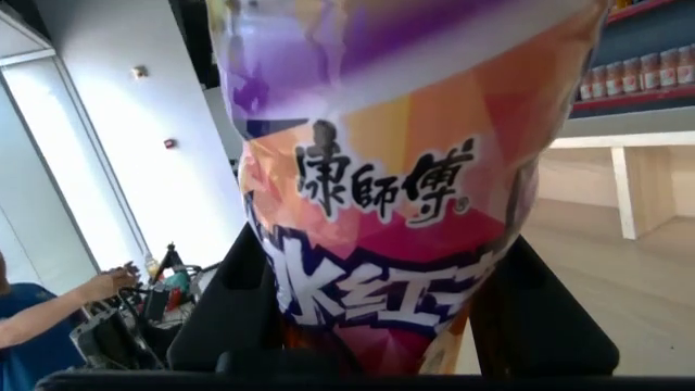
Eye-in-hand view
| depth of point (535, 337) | 7.0cm |
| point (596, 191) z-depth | 68.6cm |
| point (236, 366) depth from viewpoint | 6.2cm |
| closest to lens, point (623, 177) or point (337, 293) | point (337, 293) |
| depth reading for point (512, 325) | 7.3cm |
